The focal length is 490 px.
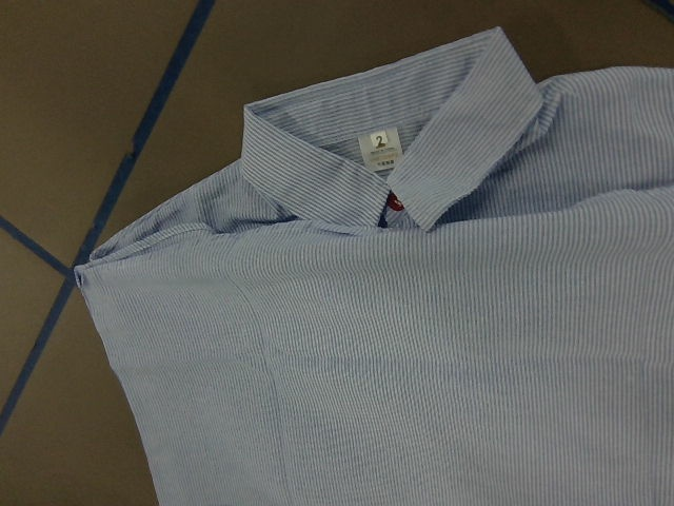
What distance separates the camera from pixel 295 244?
0.30 meters

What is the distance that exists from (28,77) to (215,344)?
0.775 ft

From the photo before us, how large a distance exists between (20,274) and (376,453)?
0.33 metres

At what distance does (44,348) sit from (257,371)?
21.7 centimetres

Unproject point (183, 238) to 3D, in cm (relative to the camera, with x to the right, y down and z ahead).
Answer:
(-10.7, -0.9, 33.8)

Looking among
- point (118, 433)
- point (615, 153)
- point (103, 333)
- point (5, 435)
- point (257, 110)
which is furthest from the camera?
point (5, 435)

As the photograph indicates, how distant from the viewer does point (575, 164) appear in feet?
0.85

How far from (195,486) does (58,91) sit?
340 millimetres

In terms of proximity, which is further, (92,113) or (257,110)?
(92,113)

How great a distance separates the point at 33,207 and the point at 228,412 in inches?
8.86

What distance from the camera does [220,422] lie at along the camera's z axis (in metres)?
0.39

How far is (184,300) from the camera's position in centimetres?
35.9

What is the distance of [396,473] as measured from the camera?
0.34 metres

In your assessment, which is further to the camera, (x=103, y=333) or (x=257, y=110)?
(x=103, y=333)

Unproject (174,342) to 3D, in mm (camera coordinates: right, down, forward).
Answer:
(-127, 70, 378)

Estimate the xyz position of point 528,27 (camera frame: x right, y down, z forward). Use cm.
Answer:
(10.3, -12.1, 26.3)

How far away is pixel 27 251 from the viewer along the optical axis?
401mm

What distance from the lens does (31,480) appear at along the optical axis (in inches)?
19.71

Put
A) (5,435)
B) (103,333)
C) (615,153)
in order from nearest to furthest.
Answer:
(615,153)
(103,333)
(5,435)

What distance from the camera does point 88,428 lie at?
0.45 m

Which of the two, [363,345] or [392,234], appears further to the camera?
[363,345]

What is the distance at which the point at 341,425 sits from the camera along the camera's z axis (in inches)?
13.43

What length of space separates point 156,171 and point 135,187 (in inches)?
0.88
